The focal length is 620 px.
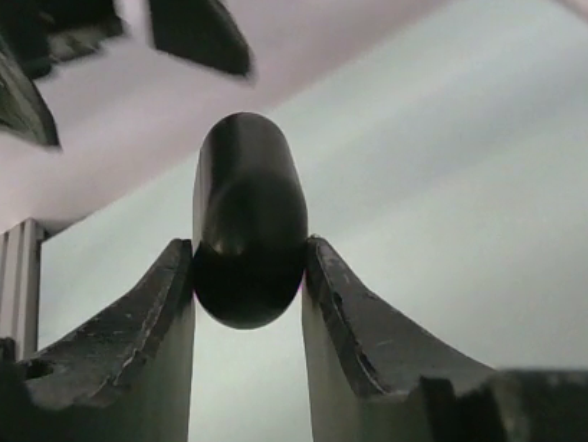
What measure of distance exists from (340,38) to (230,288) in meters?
0.757

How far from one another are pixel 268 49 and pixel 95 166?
11.62 inches

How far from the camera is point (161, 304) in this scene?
9.9cm

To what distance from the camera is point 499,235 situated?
0.547 metres

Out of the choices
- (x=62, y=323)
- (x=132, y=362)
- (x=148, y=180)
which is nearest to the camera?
(x=132, y=362)

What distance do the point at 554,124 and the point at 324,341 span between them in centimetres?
56.1

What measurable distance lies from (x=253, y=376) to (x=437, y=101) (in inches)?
13.74

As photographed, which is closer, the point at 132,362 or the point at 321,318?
the point at 132,362

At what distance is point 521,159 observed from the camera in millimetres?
584

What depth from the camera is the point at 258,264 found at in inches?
4.96

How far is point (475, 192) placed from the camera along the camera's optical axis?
0.584 m

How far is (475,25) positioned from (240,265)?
26.98 inches

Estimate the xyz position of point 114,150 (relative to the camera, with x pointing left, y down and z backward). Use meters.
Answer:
(0.255, -0.100, -0.856)

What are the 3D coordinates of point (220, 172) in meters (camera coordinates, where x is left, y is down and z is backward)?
(0.016, -0.011, -0.135)

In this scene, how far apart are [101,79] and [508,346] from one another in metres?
0.577

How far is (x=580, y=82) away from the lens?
61.0 cm

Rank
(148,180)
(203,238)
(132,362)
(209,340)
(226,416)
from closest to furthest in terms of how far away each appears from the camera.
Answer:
(132,362) → (203,238) → (226,416) → (209,340) → (148,180)

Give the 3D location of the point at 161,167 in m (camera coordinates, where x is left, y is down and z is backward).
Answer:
(0.195, -0.079, -0.897)

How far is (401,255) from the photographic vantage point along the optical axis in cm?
57.8

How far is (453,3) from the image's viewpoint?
0.771 meters

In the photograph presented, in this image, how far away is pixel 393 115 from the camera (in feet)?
2.281

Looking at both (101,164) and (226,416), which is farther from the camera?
(101,164)

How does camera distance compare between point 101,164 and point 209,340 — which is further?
point 101,164
